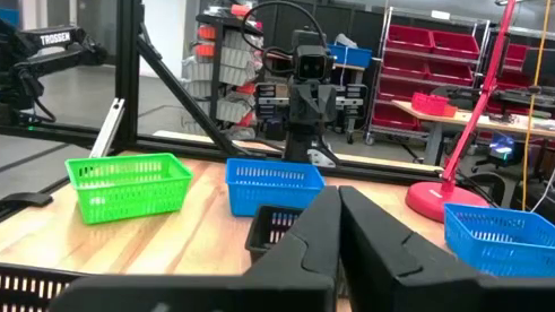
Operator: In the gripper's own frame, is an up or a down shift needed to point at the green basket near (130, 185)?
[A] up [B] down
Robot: B
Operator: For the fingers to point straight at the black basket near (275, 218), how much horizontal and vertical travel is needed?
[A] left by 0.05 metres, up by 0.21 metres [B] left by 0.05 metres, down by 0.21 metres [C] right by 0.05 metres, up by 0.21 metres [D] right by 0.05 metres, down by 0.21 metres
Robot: B
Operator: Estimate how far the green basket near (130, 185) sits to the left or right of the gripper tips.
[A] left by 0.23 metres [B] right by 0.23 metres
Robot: A
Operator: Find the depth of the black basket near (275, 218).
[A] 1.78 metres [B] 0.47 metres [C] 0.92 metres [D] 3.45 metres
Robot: B
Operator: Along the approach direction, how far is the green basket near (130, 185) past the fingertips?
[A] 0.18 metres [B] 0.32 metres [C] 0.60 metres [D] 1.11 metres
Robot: B
